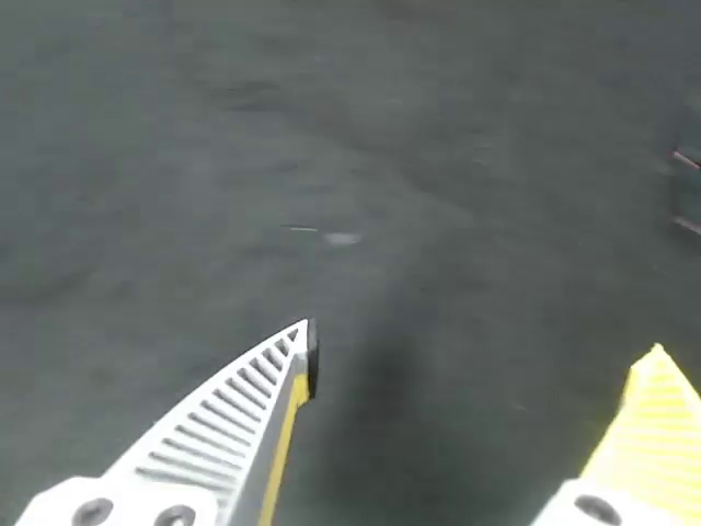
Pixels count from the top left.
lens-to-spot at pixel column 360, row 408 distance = 15 centimeters
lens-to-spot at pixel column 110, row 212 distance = 18 centimeters
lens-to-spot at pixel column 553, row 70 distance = 21 centimeters
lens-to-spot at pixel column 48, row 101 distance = 20 centimeters
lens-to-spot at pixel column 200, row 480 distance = 8 centimeters
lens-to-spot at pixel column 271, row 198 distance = 18 centimeters
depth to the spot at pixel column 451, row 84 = 20 centimeters
